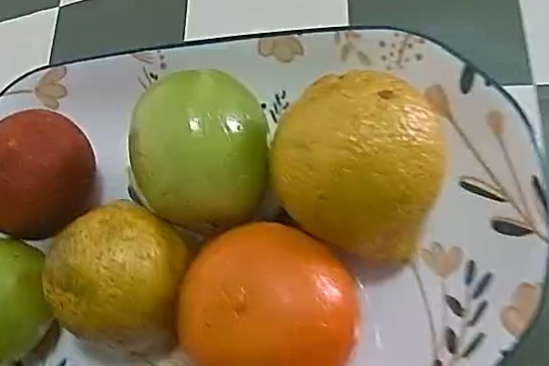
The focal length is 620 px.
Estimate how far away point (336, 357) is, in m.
0.20
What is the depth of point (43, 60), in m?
0.30
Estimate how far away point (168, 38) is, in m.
0.29
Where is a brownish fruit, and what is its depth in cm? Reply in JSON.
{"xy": [34, 168], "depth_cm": 22.0}
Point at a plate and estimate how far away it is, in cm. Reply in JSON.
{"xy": [443, 316], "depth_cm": 23.2}
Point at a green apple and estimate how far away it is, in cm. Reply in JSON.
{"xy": [199, 132], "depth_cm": 21.1}
